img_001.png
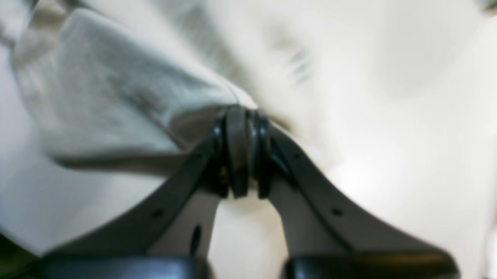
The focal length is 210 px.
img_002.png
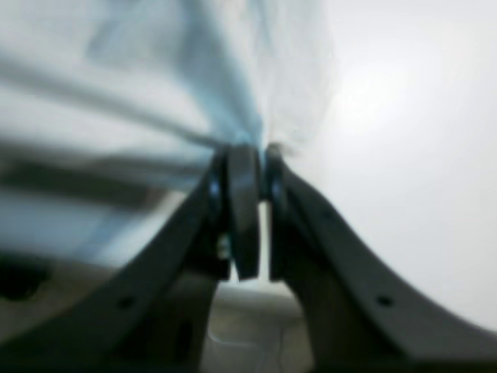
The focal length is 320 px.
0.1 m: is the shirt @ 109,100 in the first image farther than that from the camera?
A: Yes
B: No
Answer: A
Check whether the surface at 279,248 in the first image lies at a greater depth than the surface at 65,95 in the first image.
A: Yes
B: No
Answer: A
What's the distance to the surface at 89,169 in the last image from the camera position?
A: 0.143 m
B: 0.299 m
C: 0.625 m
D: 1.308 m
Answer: A
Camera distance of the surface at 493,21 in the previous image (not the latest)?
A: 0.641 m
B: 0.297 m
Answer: B
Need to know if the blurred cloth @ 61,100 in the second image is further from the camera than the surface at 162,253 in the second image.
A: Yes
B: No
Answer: A
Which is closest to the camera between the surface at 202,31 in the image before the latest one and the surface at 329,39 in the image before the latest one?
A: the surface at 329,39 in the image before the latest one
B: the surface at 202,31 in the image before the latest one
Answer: B
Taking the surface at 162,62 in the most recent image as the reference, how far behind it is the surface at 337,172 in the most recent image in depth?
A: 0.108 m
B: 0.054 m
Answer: B
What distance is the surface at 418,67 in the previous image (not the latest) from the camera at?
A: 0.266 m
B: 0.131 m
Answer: A
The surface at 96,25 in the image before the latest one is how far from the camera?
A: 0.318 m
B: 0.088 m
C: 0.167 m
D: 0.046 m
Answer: C
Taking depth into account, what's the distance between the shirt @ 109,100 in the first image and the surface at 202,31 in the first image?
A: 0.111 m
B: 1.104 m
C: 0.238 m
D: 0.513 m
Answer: A
